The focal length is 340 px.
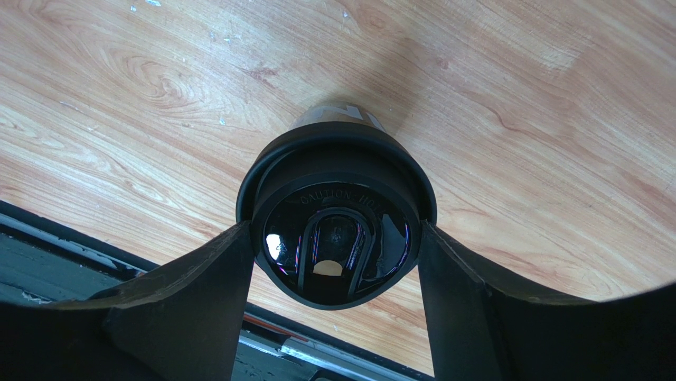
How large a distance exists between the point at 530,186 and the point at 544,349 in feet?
0.699

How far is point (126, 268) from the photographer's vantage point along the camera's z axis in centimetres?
32.6

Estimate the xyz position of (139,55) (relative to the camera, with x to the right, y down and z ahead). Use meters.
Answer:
(-0.126, -0.086, 0.219)

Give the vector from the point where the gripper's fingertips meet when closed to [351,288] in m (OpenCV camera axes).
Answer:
(0.009, 0.027, 0.003)

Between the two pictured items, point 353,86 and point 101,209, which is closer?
point 353,86

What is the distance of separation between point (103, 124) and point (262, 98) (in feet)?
0.401

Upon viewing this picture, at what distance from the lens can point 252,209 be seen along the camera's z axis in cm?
14.9

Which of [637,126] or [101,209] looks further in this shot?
[101,209]

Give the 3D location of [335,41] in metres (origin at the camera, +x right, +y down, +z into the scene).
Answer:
(0.001, -0.089, 0.205)

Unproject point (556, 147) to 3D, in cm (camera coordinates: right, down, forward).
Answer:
(14.9, -2.7, 22.5)

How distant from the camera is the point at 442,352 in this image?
4.18 inches

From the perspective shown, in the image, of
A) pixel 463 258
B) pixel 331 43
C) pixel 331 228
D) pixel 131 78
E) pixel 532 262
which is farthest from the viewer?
pixel 532 262

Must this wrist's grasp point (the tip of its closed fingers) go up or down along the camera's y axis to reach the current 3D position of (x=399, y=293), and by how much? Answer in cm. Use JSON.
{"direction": "down", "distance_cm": 7.5}

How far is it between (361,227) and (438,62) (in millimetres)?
125

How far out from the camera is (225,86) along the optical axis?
0.224m

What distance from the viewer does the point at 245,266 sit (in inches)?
5.33

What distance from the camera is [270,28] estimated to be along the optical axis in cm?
20.4

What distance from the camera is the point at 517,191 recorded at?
0.243 meters

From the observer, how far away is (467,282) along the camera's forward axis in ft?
0.281

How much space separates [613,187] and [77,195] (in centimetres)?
41.0

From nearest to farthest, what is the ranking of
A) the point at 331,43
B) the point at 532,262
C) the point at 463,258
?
the point at 463,258 → the point at 331,43 → the point at 532,262

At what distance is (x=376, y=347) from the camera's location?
0.342 m

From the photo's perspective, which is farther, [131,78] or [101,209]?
[101,209]

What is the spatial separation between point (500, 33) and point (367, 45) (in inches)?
3.01

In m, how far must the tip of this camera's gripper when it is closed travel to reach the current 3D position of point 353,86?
0.107

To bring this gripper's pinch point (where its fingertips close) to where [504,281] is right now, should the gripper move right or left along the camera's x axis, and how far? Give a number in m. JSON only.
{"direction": "right", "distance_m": 0.042}

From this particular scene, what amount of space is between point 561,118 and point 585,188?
59mm
